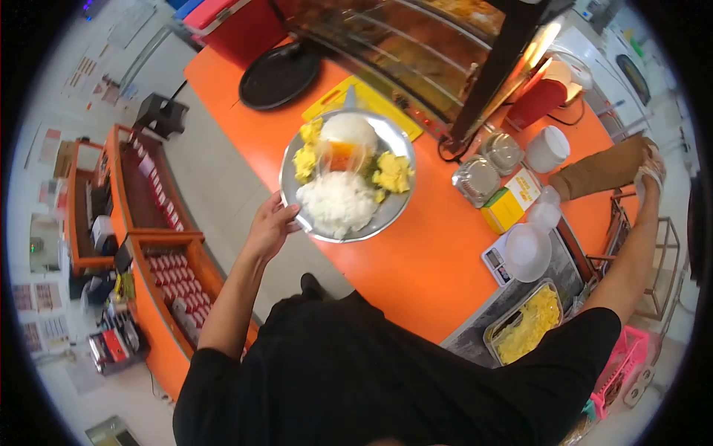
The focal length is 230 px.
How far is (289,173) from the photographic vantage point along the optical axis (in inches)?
15.18

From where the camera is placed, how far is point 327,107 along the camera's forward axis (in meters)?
0.706

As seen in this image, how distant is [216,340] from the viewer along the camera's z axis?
30.7 centimetres

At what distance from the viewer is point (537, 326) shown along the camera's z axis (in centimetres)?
51.6

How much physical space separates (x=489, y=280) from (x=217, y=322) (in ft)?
2.369

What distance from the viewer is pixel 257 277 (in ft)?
1.191

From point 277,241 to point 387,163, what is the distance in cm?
22.3

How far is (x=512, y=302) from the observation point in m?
0.571

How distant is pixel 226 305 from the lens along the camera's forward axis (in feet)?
1.056

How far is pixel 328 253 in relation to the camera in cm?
92.1

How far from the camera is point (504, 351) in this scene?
55.4 cm

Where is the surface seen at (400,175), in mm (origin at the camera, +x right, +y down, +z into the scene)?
(66, -80, 336)

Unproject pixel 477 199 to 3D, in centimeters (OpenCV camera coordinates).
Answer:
(34.9, -8.5, 59.3)

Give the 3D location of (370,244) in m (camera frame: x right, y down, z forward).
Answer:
(0.050, 0.054, 0.801)
